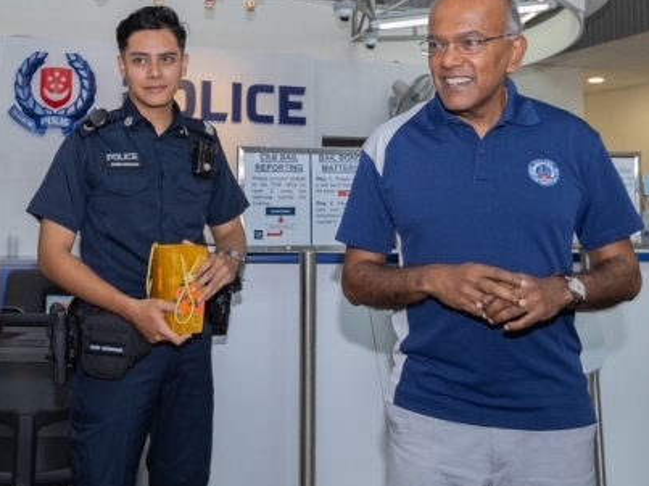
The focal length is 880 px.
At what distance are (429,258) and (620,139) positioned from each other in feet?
32.6

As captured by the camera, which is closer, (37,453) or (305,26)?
(37,453)

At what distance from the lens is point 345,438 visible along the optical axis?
111 inches

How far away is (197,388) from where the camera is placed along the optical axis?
2.30 meters

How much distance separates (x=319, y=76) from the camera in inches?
275

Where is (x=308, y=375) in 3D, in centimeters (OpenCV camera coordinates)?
(-5, 39, 261)

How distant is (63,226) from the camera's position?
7.50ft

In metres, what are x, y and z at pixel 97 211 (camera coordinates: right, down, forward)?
(-0.60, -0.08, 2.32)

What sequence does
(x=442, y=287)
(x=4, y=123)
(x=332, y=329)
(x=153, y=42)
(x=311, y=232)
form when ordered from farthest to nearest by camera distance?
1. (x=4, y=123)
2. (x=311, y=232)
3. (x=332, y=329)
4. (x=153, y=42)
5. (x=442, y=287)

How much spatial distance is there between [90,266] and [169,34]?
655 millimetres

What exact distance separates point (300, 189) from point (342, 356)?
39.6 inches

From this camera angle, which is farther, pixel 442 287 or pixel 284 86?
pixel 284 86

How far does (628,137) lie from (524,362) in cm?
989

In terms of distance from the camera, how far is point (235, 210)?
2.54m

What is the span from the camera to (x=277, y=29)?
24.3 ft

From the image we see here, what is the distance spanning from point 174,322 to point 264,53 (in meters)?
4.99

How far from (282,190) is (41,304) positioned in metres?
1.73

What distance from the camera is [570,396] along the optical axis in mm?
1778

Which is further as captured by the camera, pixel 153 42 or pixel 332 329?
pixel 332 329

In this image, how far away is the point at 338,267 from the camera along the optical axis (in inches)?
110

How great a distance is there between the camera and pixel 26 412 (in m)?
2.92

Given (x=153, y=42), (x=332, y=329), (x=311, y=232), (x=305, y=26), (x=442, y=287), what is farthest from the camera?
(x=305, y=26)

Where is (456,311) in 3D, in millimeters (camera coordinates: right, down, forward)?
(266, 139, 1781)
